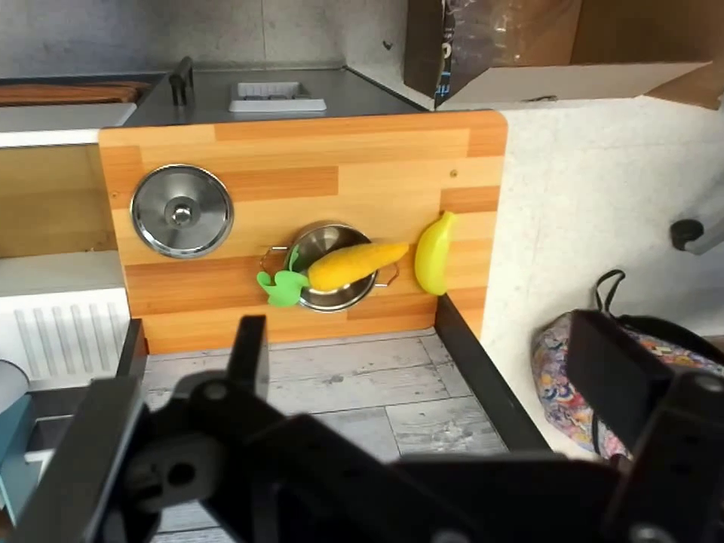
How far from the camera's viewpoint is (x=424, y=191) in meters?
0.58

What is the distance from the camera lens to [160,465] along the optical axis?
9.5cm

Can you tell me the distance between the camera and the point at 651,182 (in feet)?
4.12

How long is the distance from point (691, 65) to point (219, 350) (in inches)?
29.48

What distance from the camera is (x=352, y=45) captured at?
1036mm

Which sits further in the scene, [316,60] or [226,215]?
[316,60]

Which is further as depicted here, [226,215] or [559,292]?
[559,292]

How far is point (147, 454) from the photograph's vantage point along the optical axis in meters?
0.10

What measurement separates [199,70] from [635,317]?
115.9 cm

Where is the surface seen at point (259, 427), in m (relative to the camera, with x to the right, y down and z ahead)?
(-0.018, 0.028, 0.098)

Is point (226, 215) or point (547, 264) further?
point (547, 264)

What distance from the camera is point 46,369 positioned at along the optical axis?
0.61 metres

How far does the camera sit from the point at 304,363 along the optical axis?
1.919 ft

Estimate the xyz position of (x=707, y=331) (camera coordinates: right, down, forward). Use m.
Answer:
(0.885, 0.155, 1.485)

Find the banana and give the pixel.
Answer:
(433, 256)

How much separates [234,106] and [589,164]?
2.824 ft

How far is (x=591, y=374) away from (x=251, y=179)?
1.442ft

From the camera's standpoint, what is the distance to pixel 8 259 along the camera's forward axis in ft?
2.04
